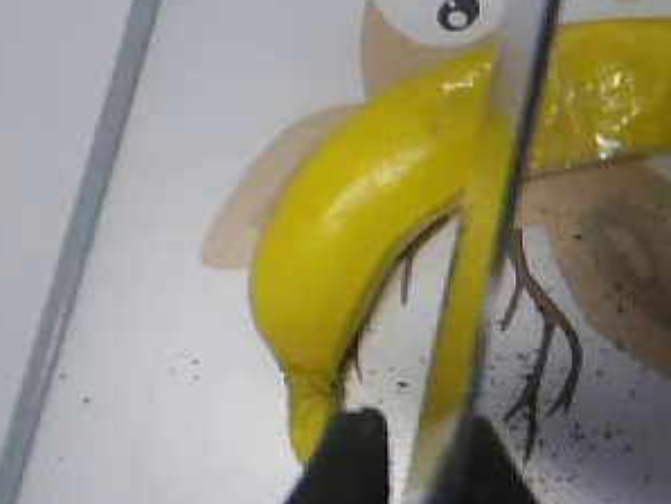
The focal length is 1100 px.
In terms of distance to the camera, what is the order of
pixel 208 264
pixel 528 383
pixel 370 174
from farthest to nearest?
pixel 208 264 → pixel 528 383 → pixel 370 174

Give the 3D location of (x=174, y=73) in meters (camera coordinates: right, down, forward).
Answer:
(-0.045, -0.050, 0.307)

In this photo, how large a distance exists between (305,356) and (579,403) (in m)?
0.07

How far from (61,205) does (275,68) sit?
72 mm

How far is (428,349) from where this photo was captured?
286mm

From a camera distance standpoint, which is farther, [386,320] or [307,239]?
[386,320]

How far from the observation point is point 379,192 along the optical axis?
260 mm

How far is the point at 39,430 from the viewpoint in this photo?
1.009 ft

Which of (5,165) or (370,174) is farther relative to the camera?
(5,165)

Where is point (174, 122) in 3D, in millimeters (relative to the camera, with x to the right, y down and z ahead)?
(-44, -36, 306)

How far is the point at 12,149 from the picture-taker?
0.32 metres

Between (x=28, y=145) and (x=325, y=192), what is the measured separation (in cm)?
10.3

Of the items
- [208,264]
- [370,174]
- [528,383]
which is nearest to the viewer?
[370,174]

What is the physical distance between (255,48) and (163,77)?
2.7cm

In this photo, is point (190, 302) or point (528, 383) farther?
point (190, 302)

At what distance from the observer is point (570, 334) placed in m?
0.28

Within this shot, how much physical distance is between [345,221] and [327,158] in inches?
0.63

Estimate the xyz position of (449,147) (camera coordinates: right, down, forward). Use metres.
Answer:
(0.027, -0.024, 0.256)

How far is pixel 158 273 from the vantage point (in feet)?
1.00

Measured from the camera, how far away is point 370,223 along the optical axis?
26.1 centimetres

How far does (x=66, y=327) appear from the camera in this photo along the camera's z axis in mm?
308

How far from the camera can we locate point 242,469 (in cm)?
29.5

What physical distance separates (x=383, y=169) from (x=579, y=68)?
0.05 m
